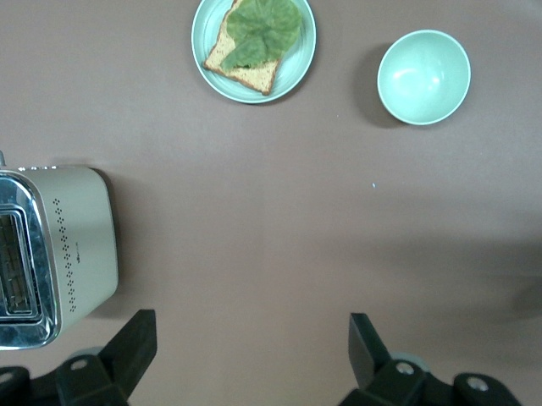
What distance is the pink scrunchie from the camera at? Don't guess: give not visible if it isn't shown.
not visible

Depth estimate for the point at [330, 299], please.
0.599 metres.

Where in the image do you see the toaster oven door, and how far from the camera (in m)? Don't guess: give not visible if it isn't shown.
not visible

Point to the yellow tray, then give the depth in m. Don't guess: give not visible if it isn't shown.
not visible

